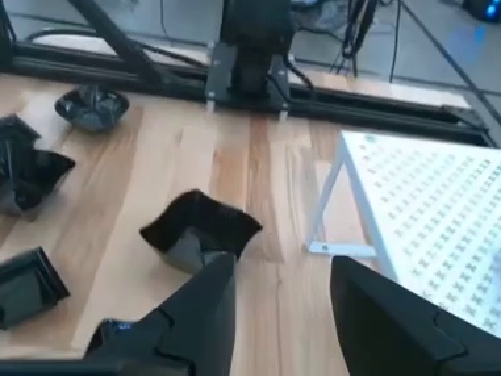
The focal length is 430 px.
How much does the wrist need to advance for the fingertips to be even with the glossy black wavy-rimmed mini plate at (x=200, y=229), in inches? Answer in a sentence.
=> The approach depth from the fingertips to the glossy black wavy-rimmed mini plate at (x=200, y=229) is about 11.0 inches.
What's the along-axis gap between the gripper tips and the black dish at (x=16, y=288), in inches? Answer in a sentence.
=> In the pointing direction, the distance still to close between the jaws and the black dish at (x=16, y=288) is 8.1 inches.
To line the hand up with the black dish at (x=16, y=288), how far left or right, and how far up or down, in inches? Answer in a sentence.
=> Aligning the claw with the black dish at (x=16, y=288) in the tool frame takes 7.8 inches left and 5.3 inches down.
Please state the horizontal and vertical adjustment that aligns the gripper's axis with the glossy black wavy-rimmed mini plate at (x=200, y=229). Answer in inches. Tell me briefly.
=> Move 2.1 inches left and 4.5 inches down.
